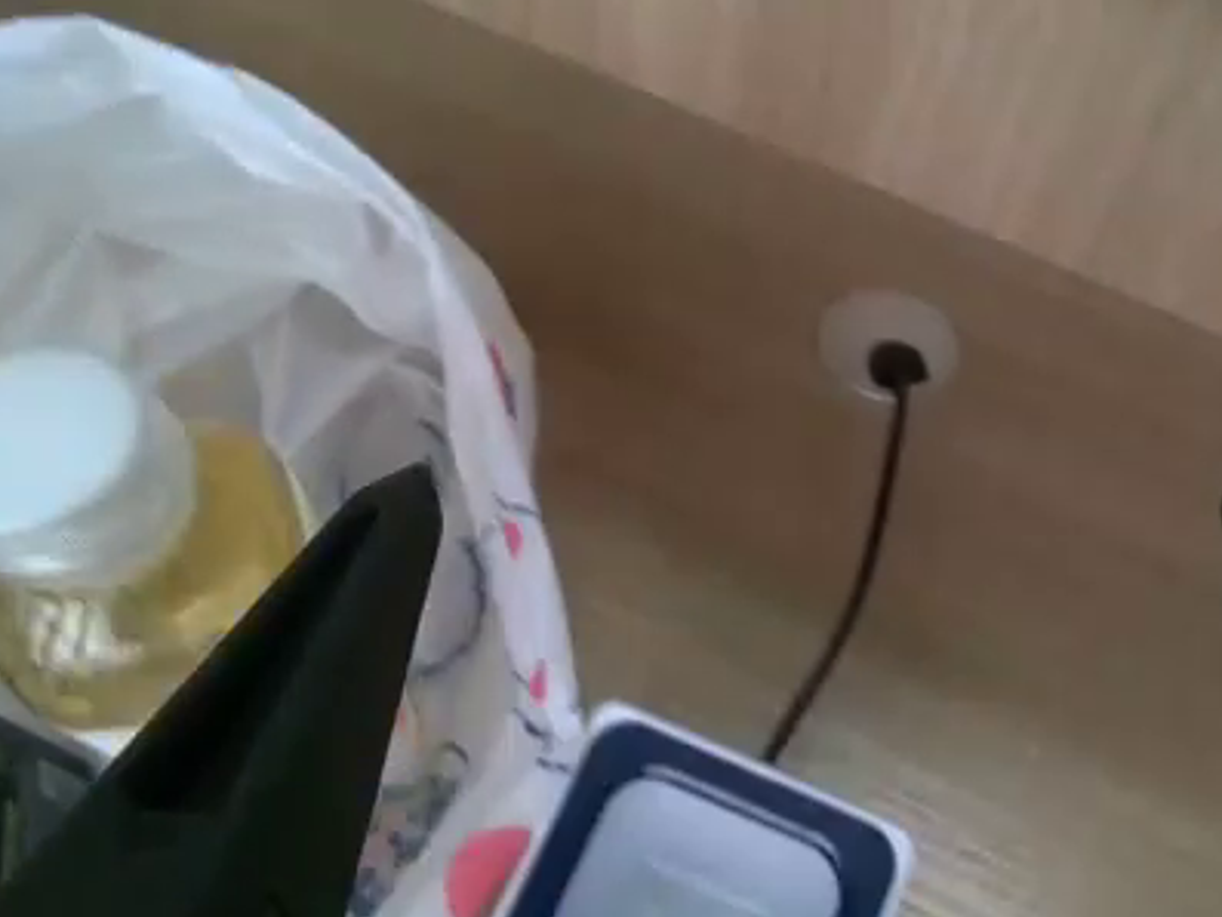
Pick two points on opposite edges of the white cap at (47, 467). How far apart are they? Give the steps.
Actual size ~ 4.0 cm
Edges: (47, 349), (47, 583)
Size in pixels = 583 - 349 = 234 px
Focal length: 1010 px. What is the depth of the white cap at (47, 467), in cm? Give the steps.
Depth = focal length * actual size / size in pixels = 1010 * 4.0 / 234 = 17.3 cm
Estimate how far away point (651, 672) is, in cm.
34.8
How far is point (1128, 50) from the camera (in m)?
0.365
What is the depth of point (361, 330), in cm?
37.1
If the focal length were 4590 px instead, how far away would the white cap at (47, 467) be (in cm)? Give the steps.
Depth = focal length * actual size / size in pixels = 4590 * 4.0 / 234 = 78.5 cm
